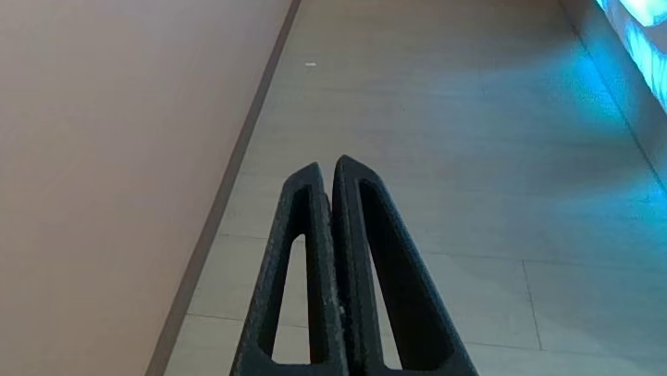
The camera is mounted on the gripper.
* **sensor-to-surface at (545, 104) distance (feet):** 5
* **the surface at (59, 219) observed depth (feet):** 2
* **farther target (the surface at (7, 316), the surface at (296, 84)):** surface at (296, 84)
